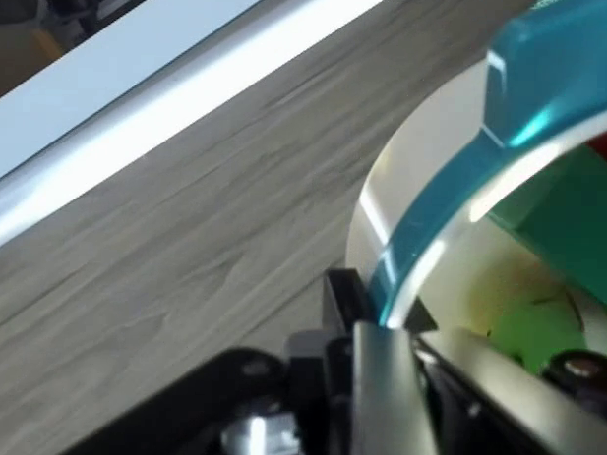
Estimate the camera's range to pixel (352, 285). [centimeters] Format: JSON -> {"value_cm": 16.3}
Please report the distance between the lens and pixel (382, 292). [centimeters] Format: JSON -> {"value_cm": 14.8}
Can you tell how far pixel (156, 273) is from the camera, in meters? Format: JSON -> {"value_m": 0.869}
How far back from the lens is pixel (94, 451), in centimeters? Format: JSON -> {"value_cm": 9.1}
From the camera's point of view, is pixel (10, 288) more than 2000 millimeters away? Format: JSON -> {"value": false}
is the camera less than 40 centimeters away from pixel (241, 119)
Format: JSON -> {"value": false}
